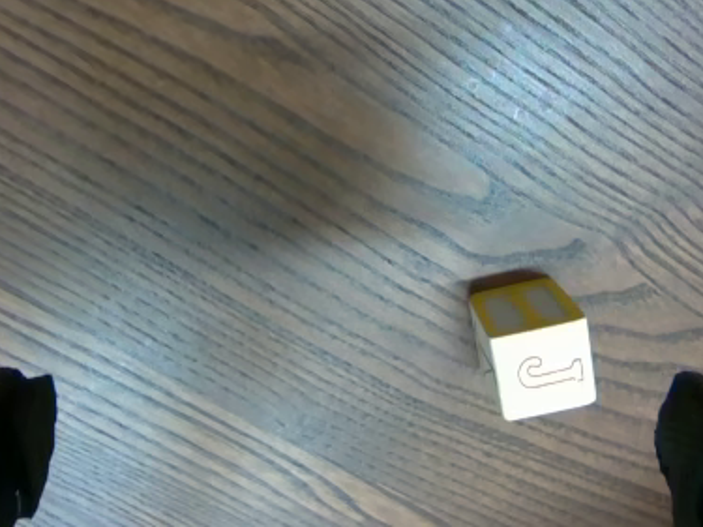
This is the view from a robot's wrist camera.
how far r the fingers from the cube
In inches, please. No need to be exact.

4

